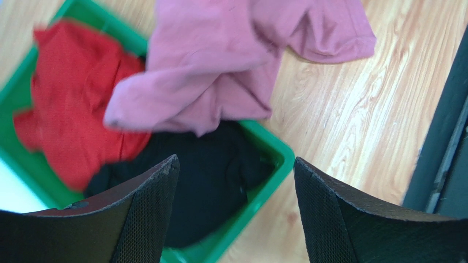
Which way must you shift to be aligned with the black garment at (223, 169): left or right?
left

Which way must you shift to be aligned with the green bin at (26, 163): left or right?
left

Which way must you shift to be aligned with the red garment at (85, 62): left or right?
left

